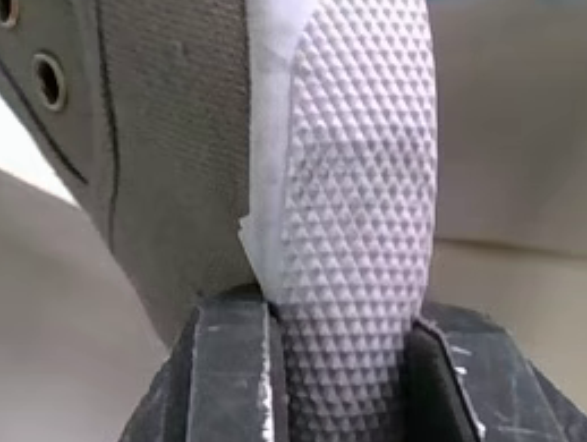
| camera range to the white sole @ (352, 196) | 8 cm |
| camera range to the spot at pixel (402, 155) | 8 cm |
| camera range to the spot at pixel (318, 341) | 8 cm |
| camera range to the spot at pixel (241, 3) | 9 cm |
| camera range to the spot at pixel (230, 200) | 10 cm |
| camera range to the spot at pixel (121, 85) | 11 cm |
